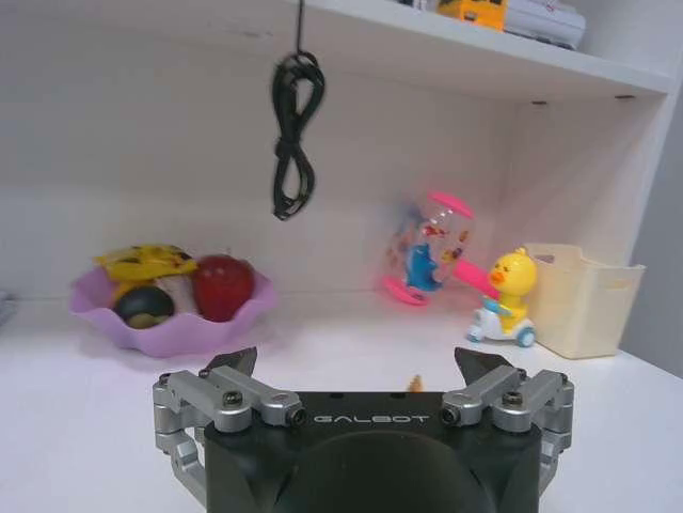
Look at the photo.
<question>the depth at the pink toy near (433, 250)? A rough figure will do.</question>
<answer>approx. 0.61 m</answer>
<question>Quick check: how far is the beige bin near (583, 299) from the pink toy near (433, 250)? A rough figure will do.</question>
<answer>approx. 0.20 m</answer>
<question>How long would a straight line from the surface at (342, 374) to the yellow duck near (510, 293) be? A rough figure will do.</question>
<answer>approx. 0.25 m</answer>
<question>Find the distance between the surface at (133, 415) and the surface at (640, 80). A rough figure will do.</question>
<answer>approx. 0.63 m</answer>
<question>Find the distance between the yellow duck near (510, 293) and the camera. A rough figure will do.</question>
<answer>approx. 0.53 m</answer>
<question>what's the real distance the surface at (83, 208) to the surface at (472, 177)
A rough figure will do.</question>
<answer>approx. 0.59 m</answer>
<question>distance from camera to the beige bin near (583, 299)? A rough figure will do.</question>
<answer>approx. 0.50 m</answer>
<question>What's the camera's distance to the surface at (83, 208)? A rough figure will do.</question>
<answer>approx. 0.52 m</answer>
